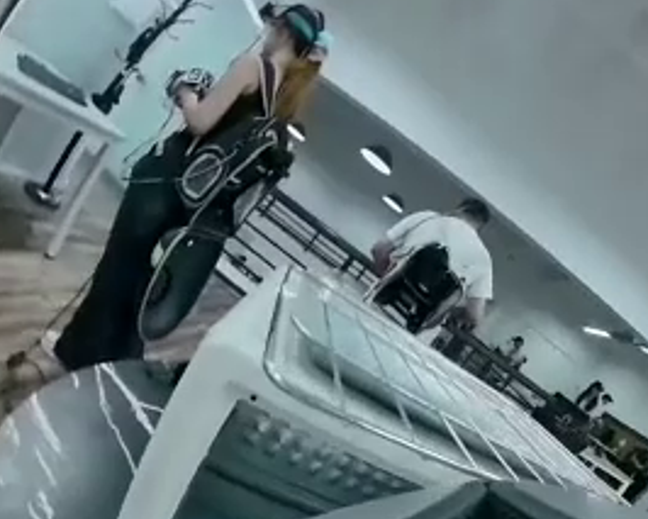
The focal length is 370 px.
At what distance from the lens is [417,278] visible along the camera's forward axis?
4.939 feet

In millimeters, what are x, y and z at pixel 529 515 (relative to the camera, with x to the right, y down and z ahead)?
(45, 63, 66)

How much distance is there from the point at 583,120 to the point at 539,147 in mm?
511

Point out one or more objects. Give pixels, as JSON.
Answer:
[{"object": "oven", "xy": [218, 444]}]

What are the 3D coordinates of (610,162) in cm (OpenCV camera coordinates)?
(263.4, -106.3, 278.7)

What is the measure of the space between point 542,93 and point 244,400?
12.394 ft

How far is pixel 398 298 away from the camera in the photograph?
1.558m

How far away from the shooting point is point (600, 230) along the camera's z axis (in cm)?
296.9

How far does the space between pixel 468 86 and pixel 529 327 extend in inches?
117.14

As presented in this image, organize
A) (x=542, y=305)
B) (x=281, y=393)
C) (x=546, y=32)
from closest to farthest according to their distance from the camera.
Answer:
(x=281, y=393)
(x=546, y=32)
(x=542, y=305)

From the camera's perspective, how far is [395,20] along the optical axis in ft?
11.249

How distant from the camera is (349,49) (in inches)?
141.17

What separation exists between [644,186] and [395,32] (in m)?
2.959

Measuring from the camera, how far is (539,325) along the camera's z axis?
4.010 meters

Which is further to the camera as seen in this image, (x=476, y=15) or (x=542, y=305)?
(x=542, y=305)

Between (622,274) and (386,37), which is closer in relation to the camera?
(622,274)

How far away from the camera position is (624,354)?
354.5 cm

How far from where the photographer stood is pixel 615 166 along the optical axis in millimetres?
2780
